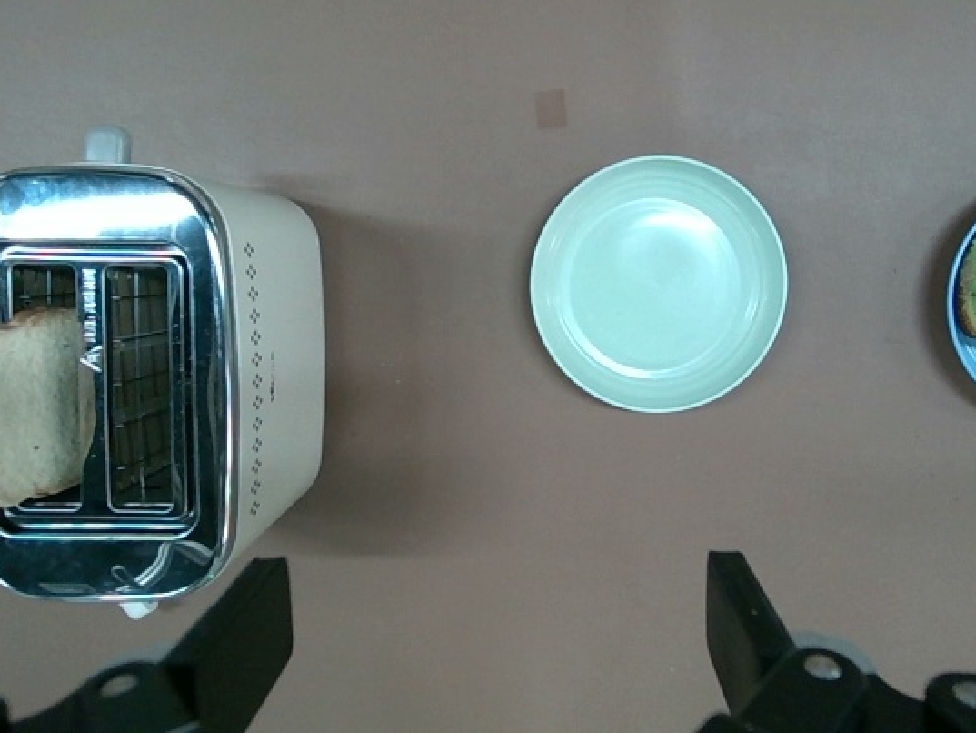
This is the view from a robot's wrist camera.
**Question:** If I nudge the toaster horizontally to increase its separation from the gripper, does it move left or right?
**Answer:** left

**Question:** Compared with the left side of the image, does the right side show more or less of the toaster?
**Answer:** less

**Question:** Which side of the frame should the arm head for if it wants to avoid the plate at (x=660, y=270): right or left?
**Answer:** left

